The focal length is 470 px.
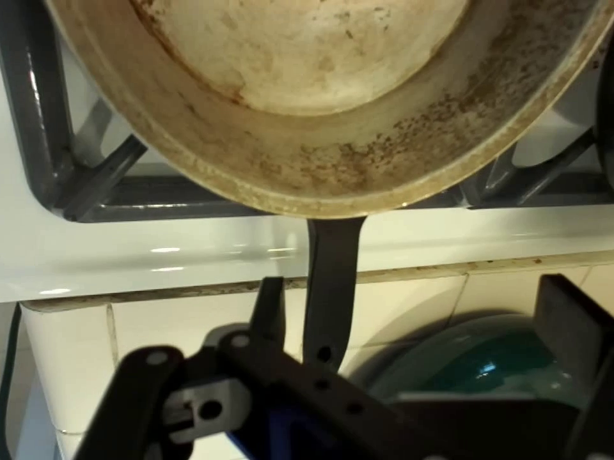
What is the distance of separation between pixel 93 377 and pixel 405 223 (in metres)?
0.200

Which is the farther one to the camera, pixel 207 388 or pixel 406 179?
pixel 406 179

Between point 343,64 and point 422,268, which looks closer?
point 343,64

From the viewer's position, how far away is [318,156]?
172 mm

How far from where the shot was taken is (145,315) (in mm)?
257

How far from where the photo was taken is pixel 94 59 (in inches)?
4.40

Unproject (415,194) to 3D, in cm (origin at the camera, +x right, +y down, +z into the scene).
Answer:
(3.8, -1.2, 16.1)

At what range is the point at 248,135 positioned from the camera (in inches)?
6.58

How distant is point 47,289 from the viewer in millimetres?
232

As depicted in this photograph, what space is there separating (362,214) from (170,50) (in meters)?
0.086

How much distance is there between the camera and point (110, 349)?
0.868 feet

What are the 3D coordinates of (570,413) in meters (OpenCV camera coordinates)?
(0.051, 0.036, 0.089)

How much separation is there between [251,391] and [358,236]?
88 mm

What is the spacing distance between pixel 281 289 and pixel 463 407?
67 millimetres

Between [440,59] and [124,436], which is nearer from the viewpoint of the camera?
[124,436]

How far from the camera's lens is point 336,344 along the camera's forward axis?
202 mm

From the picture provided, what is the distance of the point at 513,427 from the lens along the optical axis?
3.37 inches
